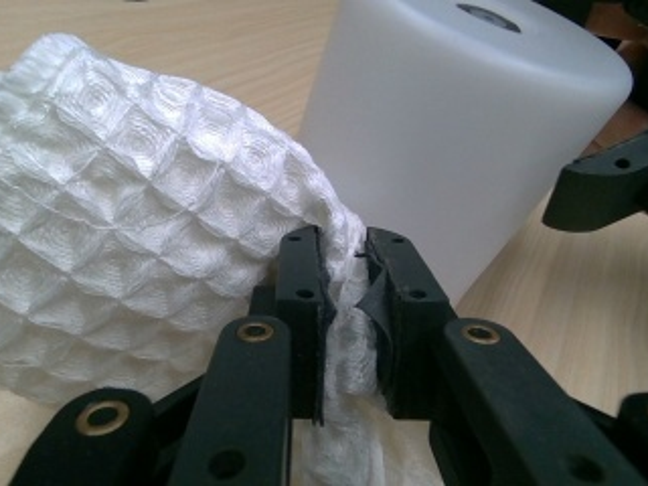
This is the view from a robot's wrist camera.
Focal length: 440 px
[request] How far does the camera sit from the cloth at column 77, row 233 in centimeters?
[reply] 7.5 cm
[request] What depth would a depth sensor at the camera report for pixel column 241, row 246 in centimeters?
[reply] 9.3 cm
[request] From this vantage point, how far off is pixel column 327, row 23 in centimeters?
[reply] 44.4 cm
[request] Next: pixel column 507, row 248 or pixel column 11, row 367, which is closer to the camera?
[reply] Pixel column 11, row 367
[request] What's the camera's distance to pixel column 146, row 31 in centimeters?
[reply] 32.3 cm
[request] What's the camera's distance to pixel column 576, row 361 in centimeters?
[reply] 21.2 cm
[request] how far away is pixel column 171, row 163 from the camera in this shot
(in centimeters)
[reply] 8.1 cm
